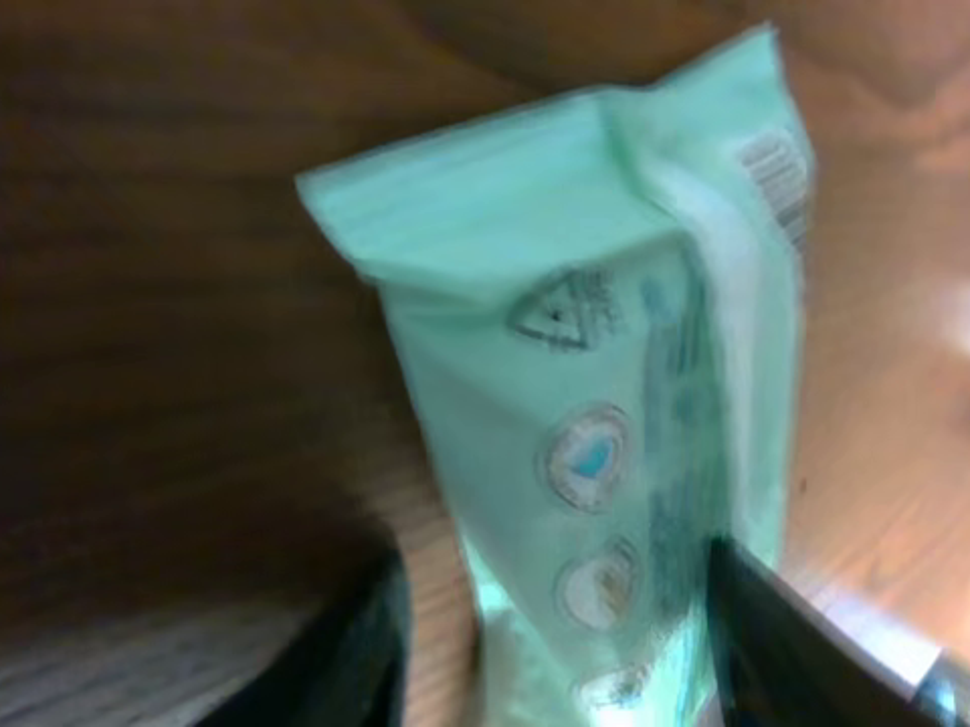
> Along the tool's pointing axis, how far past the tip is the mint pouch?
around 0.018 meters
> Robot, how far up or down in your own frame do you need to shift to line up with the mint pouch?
0.049 meters up
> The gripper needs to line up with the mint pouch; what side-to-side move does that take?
0.004 meters to the right
